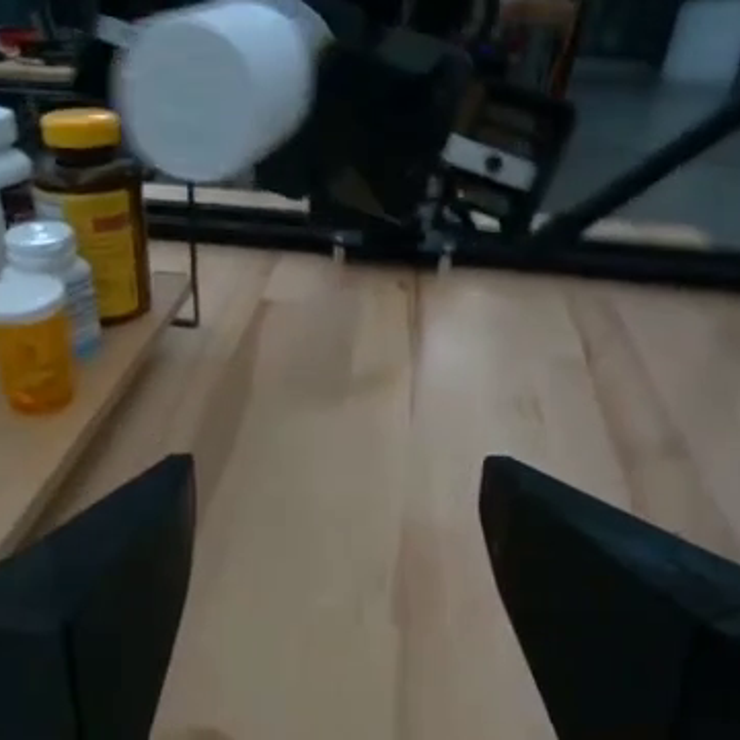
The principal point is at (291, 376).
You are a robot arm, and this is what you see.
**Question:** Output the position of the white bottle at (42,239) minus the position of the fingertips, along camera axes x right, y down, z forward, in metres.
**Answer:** (-0.153, -0.098, 0.273)

